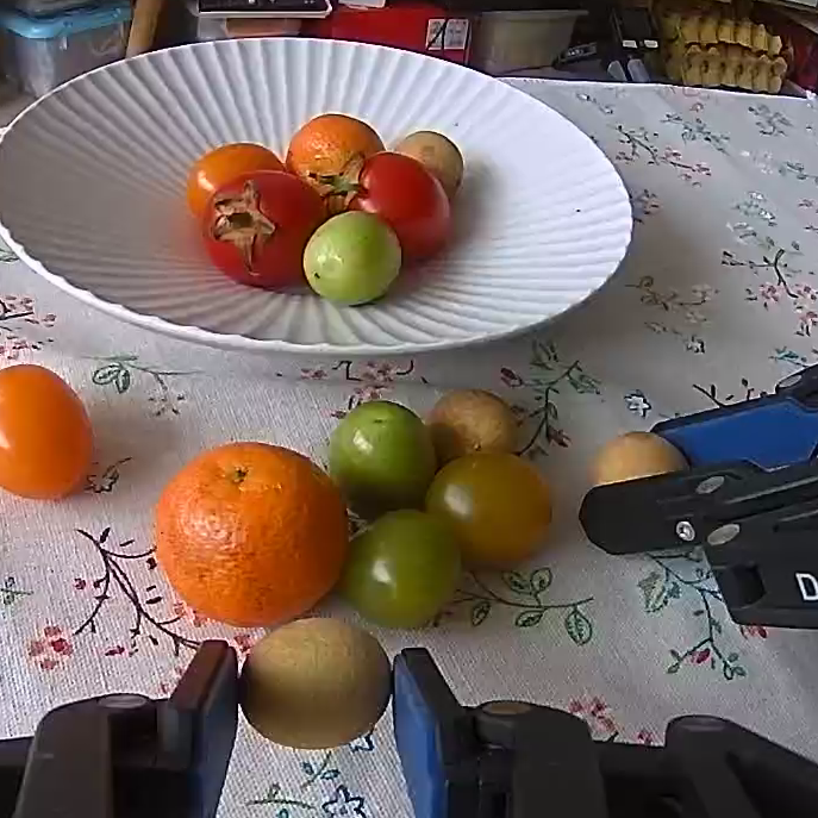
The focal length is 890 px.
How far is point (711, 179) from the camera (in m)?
0.388
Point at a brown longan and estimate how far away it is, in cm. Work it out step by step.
Position in the image: (317, 684)
Edges: (314, 750), (321, 617)
Size in pixels = √((321 − 314)² + (750 − 617)²) = 133 px
Real size ≈ 2.3 cm
Depth = focal length × real size ÷ size in pixels = 890 × 2.3 ÷ 133 = 15.4 cm
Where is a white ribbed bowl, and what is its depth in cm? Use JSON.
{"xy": [102, 207], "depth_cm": 27.2}
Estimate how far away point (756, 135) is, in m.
0.434
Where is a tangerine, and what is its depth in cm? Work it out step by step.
Position in the image: (251, 535)
Edges: (155, 535), (349, 535)
Size in pixels = 349 − 155 = 194 px
Real size ≈ 4.1 cm
Depth = focal length × real size ÷ size in pixels = 890 × 4.1 ÷ 194 = 18.8 cm
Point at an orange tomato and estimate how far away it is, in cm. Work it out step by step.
Position in the image: (25, 430)
Edges: (26, 364), (26, 498)
Size in pixels = 498 − 364 = 134 px
Real size ≈ 3.3 cm
Depth = focal length × real size ÷ size in pixels = 890 × 3.3 ÷ 134 = 21.9 cm
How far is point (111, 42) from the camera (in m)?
1.080
